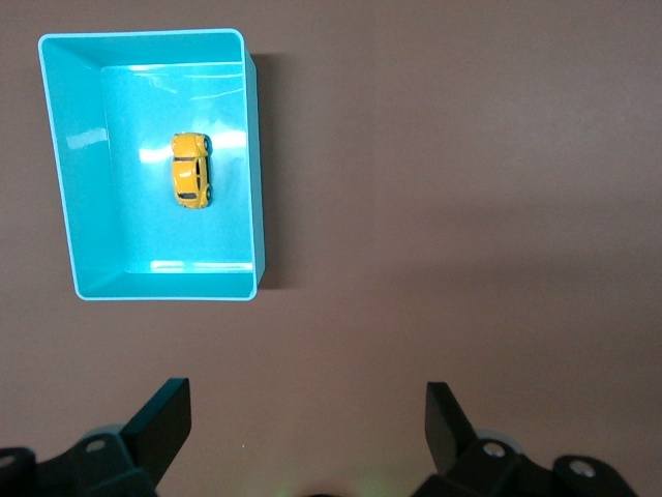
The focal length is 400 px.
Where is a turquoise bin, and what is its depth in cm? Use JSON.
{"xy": [122, 90], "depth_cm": 56.4}
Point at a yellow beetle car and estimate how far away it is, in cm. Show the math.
Location: (189, 145)
Endpoints: (190, 132), (191, 207)
Span in the image = √((191 - 190)² + (207 - 132)²) = 75 px
Physical span ≈ 10.3 cm
Depth = focal length · physical span / span in the image = 400 · 10.3 / 75 = 54.9 cm
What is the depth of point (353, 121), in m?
0.561
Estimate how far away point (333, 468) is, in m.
0.676
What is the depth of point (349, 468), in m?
0.675
